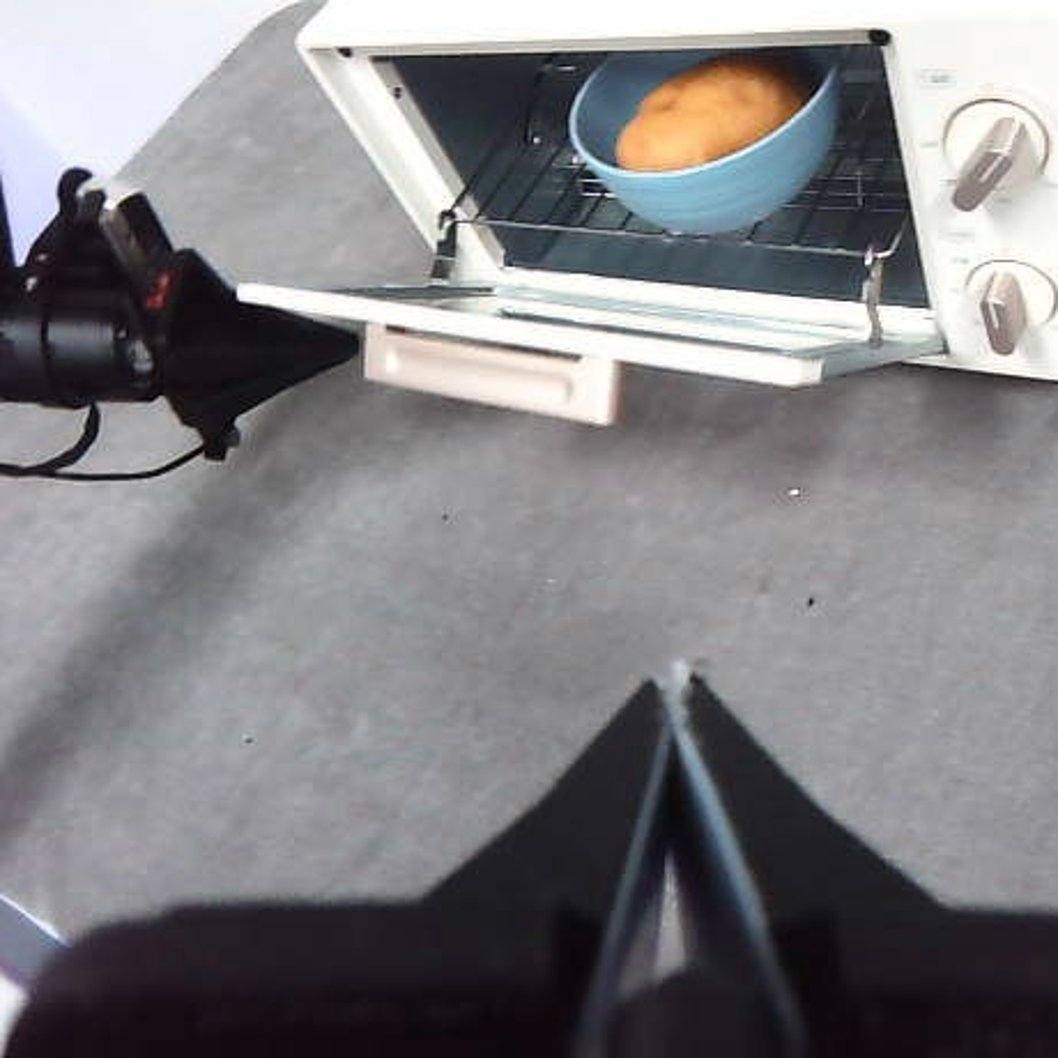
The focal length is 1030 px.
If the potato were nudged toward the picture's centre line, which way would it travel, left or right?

left

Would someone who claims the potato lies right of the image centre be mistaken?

no

